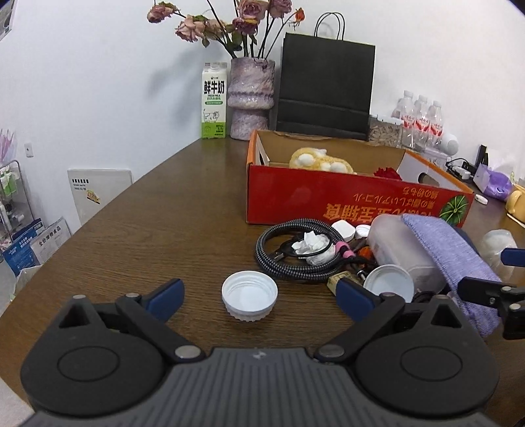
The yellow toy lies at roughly 359 mm from the camera.
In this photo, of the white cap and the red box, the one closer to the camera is the white cap.
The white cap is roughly 40 mm across.
